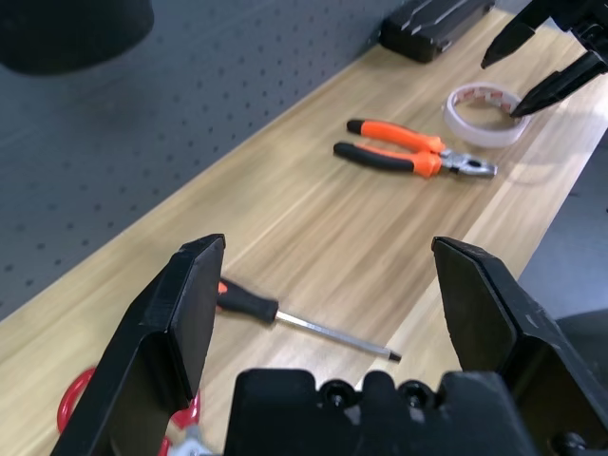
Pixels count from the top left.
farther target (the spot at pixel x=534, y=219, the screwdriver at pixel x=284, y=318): spot at pixel x=534, y=219
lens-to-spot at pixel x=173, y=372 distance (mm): 86
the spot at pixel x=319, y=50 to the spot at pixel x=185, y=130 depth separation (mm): 84
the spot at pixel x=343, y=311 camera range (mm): 288
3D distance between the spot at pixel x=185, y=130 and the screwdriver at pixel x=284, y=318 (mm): 179
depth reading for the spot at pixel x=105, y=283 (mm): 303
